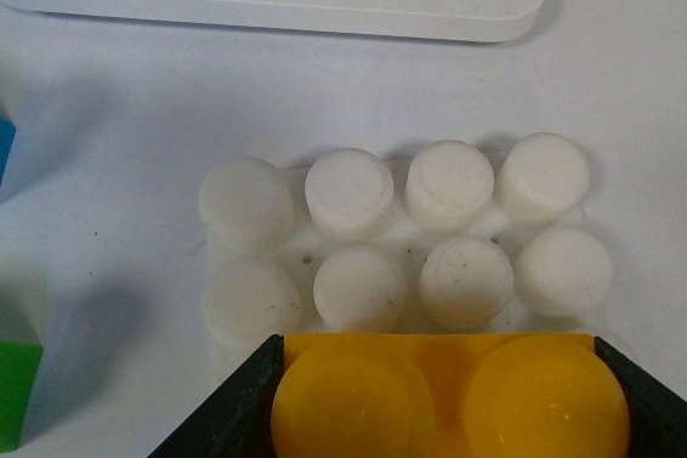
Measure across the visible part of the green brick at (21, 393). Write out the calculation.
Physical span: about 2.5 cm
Endpoints: (21, 344), (21, 431)
Span in pixels = 431 - 344 = 87 px
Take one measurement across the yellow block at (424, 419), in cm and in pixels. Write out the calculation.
Physical span: about 5.6 cm
Endpoints: (272, 419), (628, 419)
Span in pixels = 628 - 272 = 356 px
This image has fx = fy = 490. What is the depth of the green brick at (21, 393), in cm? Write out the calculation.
Depth = focal length * physical span / span in pixels = 490 * 2.5 / 87 = 14.1 cm
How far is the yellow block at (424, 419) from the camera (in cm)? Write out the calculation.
Depth = focal length * physical span / span in pixels = 490 * 5.6 / 356 = 7.7 cm
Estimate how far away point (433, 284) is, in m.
0.140
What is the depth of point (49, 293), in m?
0.151
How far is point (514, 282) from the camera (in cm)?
15.1
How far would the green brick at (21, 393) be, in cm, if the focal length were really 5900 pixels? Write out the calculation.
Depth = focal length * physical span / span in pixels = 5900 * 2.5 / 87 = 169.5 cm
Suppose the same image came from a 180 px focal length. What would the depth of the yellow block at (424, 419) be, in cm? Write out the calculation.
Depth = focal length * physical span / span in pixels = 180 * 5.6 / 356 = 2.8 cm
